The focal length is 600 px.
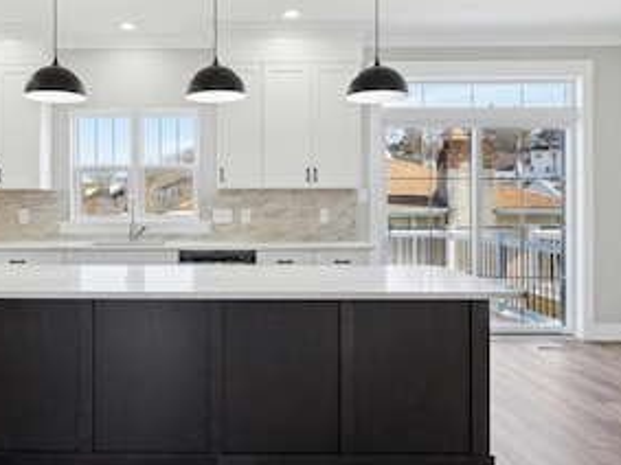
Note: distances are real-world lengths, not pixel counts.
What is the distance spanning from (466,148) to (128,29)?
3.18 metres

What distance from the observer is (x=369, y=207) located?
536 cm

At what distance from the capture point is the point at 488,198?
5.76m

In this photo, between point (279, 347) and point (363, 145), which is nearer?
point (279, 347)

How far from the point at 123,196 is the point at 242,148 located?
1.15 meters

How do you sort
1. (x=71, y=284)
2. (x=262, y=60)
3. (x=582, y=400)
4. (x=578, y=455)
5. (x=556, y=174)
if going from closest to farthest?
(x=71, y=284) → (x=578, y=455) → (x=582, y=400) → (x=262, y=60) → (x=556, y=174)

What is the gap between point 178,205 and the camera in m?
5.18

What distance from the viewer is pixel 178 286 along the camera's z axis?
2.61 metres

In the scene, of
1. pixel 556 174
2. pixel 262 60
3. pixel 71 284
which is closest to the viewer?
pixel 71 284

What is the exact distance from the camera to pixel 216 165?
5.17m

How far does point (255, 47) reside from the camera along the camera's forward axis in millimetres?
4957

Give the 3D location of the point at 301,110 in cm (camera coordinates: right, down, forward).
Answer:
(-11, -103, 506)

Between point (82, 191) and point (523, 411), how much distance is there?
3.76 metres

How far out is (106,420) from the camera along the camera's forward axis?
8.61 feet

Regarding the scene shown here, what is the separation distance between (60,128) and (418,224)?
333 centimetres

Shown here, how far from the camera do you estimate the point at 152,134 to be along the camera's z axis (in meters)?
5.12

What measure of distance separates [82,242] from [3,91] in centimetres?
144

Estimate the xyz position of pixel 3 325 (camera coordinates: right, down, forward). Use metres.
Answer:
(-1.39, 0.42, 2.54)

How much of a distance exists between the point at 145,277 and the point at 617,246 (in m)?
4.47

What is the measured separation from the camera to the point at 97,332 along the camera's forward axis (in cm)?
260

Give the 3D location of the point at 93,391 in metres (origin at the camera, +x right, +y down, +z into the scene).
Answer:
(-0.99, 0.71, 2.61)

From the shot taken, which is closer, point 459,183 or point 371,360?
point 371,360

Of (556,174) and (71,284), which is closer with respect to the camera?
(71,284)
